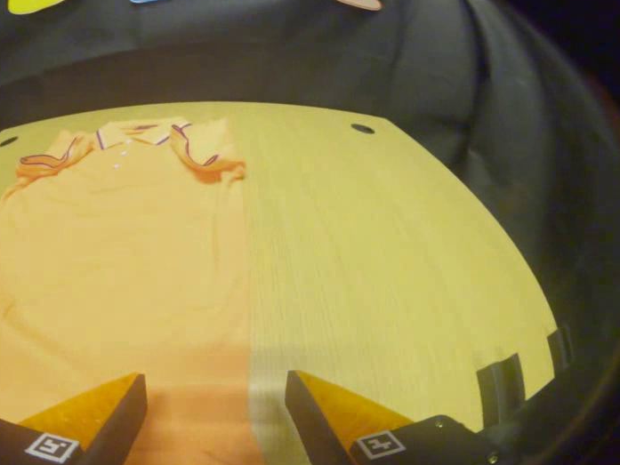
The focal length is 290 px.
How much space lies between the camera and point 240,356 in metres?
0.178

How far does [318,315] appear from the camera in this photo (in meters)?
0.223

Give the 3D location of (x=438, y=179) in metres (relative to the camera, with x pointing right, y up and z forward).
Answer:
(0.251, 0.114, 0.489)

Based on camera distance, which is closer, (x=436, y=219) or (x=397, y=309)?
(x=397, y=309)

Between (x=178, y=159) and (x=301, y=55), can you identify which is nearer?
(x=178, y=159)

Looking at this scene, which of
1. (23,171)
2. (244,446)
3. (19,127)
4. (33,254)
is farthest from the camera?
(19,127)

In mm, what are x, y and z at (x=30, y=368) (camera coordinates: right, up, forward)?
(-191, -113, 105)

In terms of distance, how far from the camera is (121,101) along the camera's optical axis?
1.754 ft

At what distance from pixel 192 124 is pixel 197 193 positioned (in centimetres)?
26.9

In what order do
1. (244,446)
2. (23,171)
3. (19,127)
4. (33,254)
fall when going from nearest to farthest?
(244,446)
(33,254)
(23,171)
(19,127)

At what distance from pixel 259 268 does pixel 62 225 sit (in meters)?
0.221

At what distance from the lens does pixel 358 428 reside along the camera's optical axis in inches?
3.39

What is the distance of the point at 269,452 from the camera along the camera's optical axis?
129 mm

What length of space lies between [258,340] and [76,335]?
0.141 meters

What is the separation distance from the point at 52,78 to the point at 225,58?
18.29 inches

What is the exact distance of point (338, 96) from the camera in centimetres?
68.7

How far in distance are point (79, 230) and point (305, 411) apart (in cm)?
27.8

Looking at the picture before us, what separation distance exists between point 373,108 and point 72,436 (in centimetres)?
87.8

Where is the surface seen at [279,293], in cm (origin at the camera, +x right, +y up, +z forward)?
(-2.4, -5.7, 22.9)

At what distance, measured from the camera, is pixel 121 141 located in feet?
1.216

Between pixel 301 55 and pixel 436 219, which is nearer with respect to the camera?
pixel 436 219

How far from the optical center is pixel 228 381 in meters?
0.161

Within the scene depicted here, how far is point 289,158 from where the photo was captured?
1.362 feet
